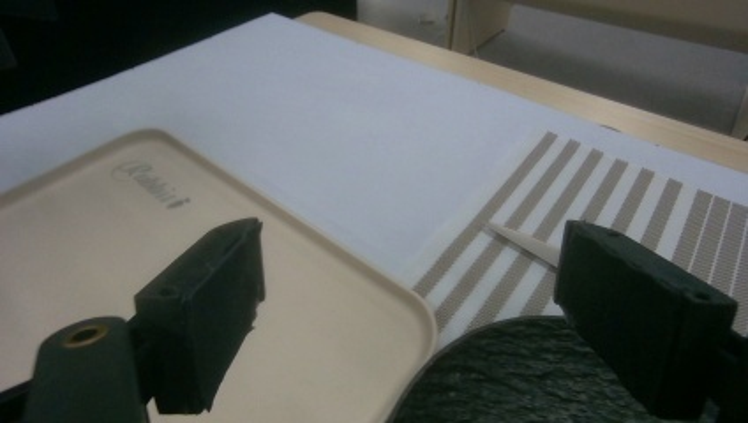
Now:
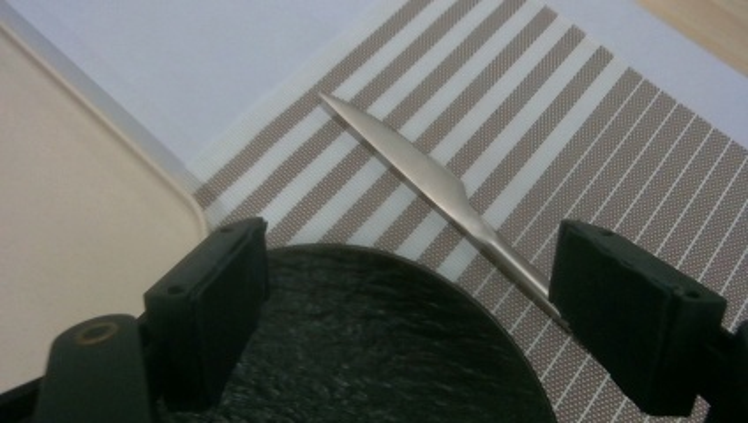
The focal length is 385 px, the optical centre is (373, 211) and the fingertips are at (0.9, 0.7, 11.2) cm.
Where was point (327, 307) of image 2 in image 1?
[545, 369]
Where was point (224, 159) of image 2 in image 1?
[423, 271]
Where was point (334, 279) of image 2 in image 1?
[546, 345]
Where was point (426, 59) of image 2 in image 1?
[548, 195]
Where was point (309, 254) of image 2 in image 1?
[523, 324]
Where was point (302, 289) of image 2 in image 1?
[523, 354]
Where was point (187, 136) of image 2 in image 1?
[391, 257]
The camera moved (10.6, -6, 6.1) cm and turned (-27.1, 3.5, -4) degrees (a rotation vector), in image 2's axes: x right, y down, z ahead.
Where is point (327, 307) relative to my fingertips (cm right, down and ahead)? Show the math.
In image 1: (545, 369)
Lens distortion: small
With the camera's turn undone = (545, 369) rotated by (27.1, -3.5, 4) degrees = (501, 187)
Disparity in x = 501 - 327 = 174 px
Pixels from centre = 501 - 373 = 128 px
Depth = (focal length × move right - pixels from centre × move ahead) / disparity = (385 × 10.6 - 128 × 6.1) / 174 = (4081 - 780.8) / 174 = 3300.2 / 174 = 19.0 cm
Right of the camera = (x - centre x) × depth / focal length = (327 - 373) × 19.0 / 385 = -2.3 cm
Down from the camera = (y - centre y) × depth / focal length = (307 - 211) × 19.0 / 385 = 4.7 cm
Offset = (right, down, depth) - fingertips = (-2.3, 4.7, 19.0) - (0.9, 0.7, 11.2) = (-3.2, 4.0, 7.8) cm
Between the fingers? no
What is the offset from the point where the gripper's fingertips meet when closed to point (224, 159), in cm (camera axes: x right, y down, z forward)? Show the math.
In image 1: (423, 271)
Lens distortion: small
With the camera's turn undone = (423, 271) rotated by (27.1, -3.5, 4) degrees = (402, 87)
Disparity in x = 402 - 224 = 178 px
Pixels from centre = 402 - 373 = 29 px
Depth = (focal length × move right - pixels from centre × move ahead) / disparity = (385 × 10.6 - 29 × 6.1) / 178 = (4081 - 176.9) / 178 = 3904.1 / 178 = 21.9 cm
Right of the camera = (x - centre x) × depth / focal length = (224 - 373) × 21.9 / 385 = -8.5 cm
Down from the camera = (y - centre y) × depth / focal length = (159 - 211) × 21.9 / 385 = -3.0 cm
Offset = (right, down, depth) - fingertips = (-8.5, -3.0, 21.9) - (0.9, 0.7, 11.2) = (-9.4, -3.7, 10.7) cm
Between the fingers? no
